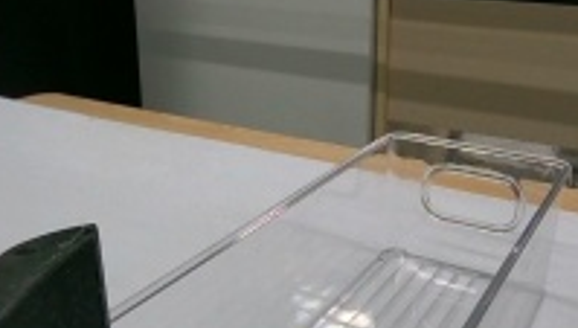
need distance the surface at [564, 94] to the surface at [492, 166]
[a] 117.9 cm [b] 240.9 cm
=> [a]
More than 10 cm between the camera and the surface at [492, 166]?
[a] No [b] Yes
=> [b]
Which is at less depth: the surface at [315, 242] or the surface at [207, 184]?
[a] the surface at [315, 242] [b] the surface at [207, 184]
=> [a]
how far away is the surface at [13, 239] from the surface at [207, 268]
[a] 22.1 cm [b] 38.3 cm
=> [a]
